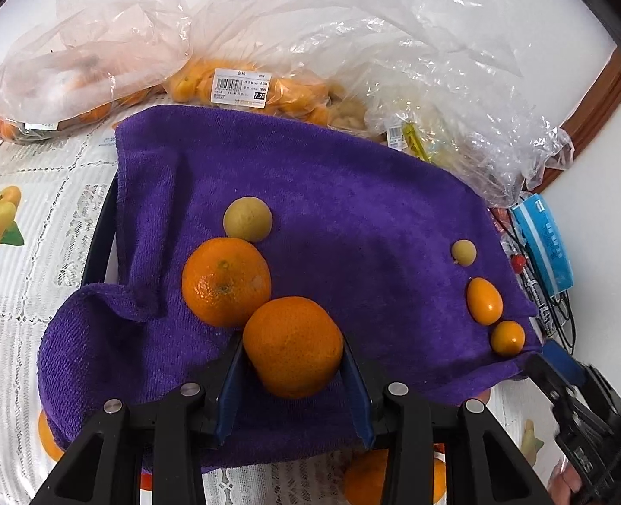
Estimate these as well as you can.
The spot at pixel (381, 372) is at a depth of 8 cm.
Looking through the camera, the spot at pixel (280, 112) is about 23 cm away.
The spot at pixel (397, 483) lies at a distance from the spot at pixel (266, 310) of about 8 cm.
The camera's distance to the spot at pixel (475, 339) is greater than its distance to the spot at pixel (217, 397) by 12 cm.
The depth at the spot at pixel (510, 186) is 24 cm.
